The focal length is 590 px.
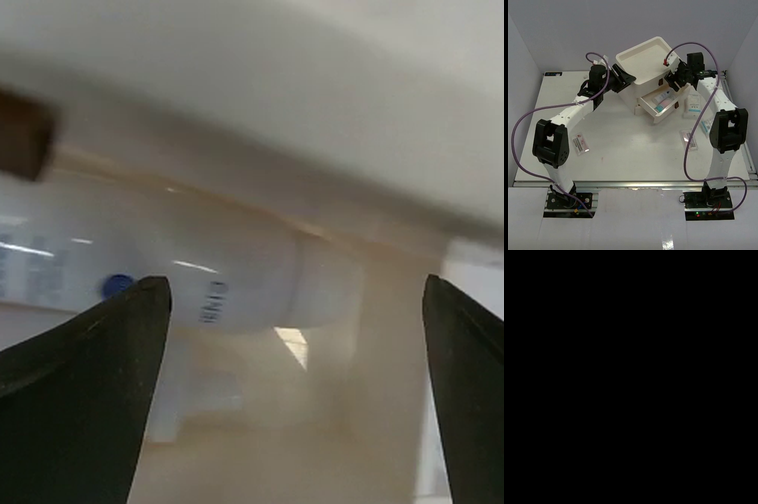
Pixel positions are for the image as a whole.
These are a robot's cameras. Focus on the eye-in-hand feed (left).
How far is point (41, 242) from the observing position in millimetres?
178

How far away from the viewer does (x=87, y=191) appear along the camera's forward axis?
0.183 metres

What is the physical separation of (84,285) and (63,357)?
0.298 ft

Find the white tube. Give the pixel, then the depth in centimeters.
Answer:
(64, 255), 18.0 centimeters

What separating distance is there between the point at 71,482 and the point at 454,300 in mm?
80

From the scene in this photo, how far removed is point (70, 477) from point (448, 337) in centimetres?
7.6

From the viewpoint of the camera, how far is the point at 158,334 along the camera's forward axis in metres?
0.147

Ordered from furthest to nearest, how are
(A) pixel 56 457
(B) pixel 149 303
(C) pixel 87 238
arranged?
1. (C) pixel 87 238
2. (B) pixel 149 303
3. (A) pixel 56 457

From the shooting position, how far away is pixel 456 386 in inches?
4.54

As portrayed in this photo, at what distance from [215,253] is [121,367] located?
7.6 cm

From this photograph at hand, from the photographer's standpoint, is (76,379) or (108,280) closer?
(76,379)

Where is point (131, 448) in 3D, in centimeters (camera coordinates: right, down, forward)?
(-2.5, 4.1, 12.8)

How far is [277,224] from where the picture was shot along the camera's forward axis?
202mm

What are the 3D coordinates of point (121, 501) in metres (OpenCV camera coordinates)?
(-0.026, 0.050, 0.123)

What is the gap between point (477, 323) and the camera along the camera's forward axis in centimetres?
10.8

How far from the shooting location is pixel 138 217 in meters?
0.186

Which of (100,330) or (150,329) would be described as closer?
(100,330)

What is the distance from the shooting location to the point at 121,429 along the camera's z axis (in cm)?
12.2
